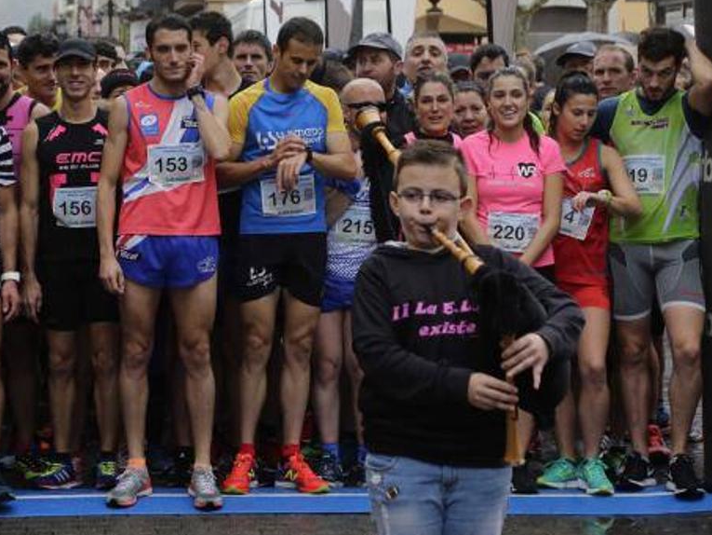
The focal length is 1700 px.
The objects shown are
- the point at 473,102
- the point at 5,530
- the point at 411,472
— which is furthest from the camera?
the point at 473,102

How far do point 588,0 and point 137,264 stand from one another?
1976 centimetres

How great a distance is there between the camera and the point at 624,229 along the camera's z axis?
818 centimetres

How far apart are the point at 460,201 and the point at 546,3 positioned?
92.6 feet

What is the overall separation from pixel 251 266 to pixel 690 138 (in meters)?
2.17

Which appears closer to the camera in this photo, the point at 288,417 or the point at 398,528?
the point at 398,528

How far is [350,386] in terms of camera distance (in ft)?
28.1

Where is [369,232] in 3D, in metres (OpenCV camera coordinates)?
(0.07, -0.17, 8.25)

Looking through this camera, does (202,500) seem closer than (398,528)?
No

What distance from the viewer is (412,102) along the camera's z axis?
8.57m

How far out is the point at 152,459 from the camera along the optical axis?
27.6ft

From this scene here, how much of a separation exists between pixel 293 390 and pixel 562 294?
342 cm

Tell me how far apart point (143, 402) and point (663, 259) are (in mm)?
2528

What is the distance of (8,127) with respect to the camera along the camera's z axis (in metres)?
8.06

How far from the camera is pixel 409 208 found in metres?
4.72

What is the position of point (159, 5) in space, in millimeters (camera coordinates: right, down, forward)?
(-5398, -7213, 46504)

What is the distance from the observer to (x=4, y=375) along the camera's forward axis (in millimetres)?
8317

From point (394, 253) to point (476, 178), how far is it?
11.0 feet

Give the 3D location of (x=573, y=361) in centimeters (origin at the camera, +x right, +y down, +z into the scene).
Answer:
(103, 44, 819)

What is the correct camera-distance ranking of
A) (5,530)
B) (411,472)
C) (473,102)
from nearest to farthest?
(411,472)
(5,530)
(473,102)

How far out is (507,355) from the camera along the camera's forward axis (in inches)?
177

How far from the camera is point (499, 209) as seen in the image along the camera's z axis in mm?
8066
